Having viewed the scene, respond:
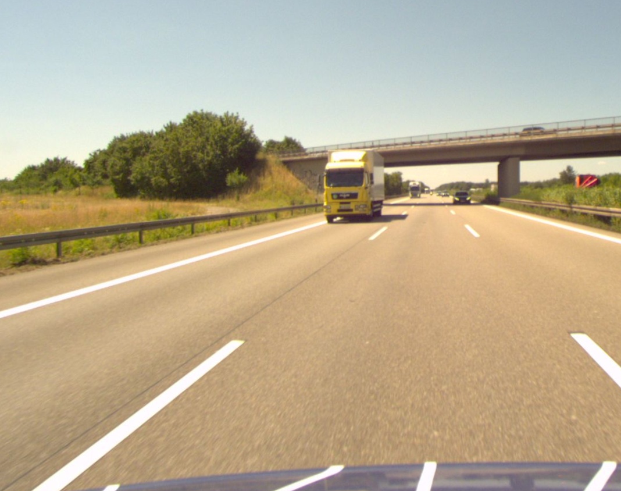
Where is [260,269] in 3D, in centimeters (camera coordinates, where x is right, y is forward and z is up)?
(-98, 1238, -51)

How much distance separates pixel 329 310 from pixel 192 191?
63.3m

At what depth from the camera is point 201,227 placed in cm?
2767

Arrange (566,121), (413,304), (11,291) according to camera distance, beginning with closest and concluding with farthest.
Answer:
1. (413,304)
2. (11,291)
3. (566,121)

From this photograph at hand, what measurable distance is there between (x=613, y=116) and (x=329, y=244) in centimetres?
3205

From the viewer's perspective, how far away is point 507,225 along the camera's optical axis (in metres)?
21.9

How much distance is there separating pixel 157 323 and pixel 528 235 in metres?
13.4

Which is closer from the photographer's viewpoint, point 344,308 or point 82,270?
point 344,308

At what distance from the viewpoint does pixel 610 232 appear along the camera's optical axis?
16.4 m

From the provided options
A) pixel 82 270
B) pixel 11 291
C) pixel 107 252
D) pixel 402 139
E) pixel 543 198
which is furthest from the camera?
pixel 402 139

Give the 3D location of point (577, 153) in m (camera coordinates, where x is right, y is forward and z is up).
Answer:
(26.13, 47.33, 8.89)

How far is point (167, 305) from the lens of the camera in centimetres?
902

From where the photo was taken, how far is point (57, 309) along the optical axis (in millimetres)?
9698

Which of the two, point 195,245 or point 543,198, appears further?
point 543,198

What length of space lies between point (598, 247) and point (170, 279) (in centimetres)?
1045

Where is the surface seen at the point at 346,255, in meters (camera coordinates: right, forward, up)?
(1.03, 14.09, -0.25)

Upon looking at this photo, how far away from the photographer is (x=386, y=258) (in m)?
13.2

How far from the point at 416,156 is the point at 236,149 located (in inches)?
964

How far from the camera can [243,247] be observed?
17792 millimetres

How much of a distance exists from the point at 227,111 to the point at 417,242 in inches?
2602

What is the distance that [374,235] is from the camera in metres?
19.7

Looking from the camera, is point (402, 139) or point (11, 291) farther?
point (402, 139)

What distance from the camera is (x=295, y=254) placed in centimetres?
1486
